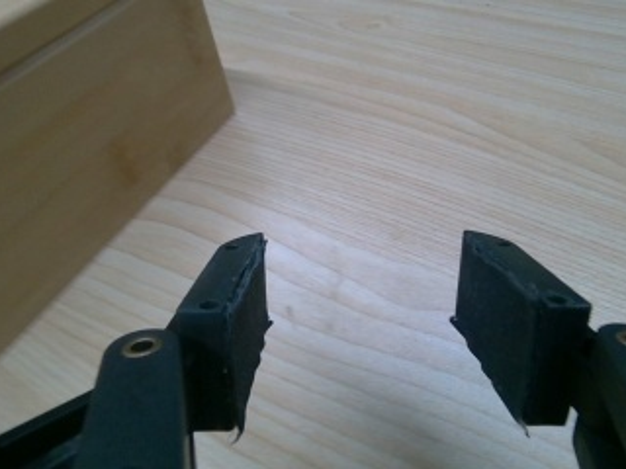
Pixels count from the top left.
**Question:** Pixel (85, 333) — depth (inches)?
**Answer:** Pixel (85, 333) has a depth from the camera of 6.3 in.

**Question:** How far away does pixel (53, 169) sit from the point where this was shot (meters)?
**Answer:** The depth of pixel (53, 169) is 0.153 m.

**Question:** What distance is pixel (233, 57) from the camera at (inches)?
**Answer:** In camera coordinates, pixel (233, 57) has a depth of 10.4 in.

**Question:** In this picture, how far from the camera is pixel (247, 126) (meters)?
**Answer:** The camera sees pixel (247, 126) at a depth of 0.221 m.

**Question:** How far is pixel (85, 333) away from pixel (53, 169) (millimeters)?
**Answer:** From pixel (85, 333) to pixel (53, 169) it is 61 mm.

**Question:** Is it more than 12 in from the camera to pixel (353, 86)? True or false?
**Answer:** false

